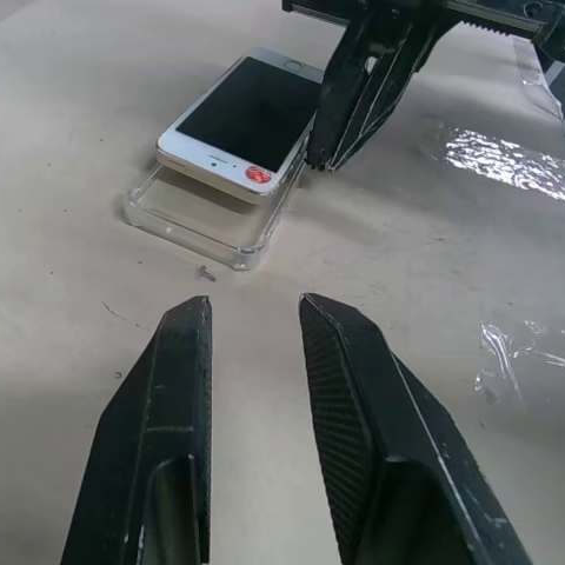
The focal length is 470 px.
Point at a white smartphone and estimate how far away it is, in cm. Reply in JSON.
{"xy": [240, 135], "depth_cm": 20.9}
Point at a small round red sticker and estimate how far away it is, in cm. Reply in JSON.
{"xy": [256, 173], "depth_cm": 19.5}
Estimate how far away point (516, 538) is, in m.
0.052
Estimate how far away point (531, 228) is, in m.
0.222
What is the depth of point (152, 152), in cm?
21.8
